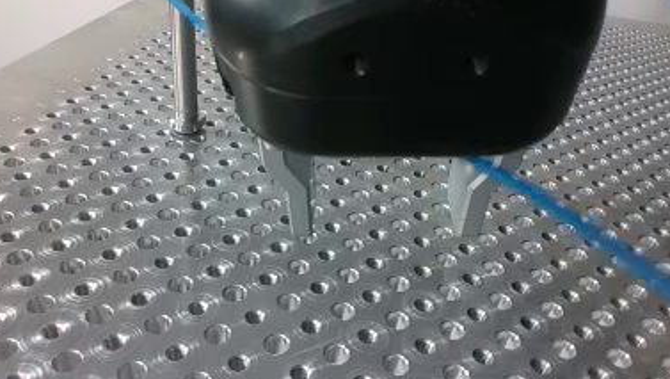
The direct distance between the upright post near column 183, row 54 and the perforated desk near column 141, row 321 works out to 14.7 cm.
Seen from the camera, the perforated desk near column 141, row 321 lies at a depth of 18.2 cm.
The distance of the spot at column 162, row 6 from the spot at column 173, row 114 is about 22.9 cm.
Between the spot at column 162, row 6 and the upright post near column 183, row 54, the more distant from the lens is the spot at column 162, row 6.
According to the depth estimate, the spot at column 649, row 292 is 22.5 cm from the camera.
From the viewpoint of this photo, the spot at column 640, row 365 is 19.0 cm away.
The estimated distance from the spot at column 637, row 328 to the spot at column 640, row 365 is 2.0 cm.
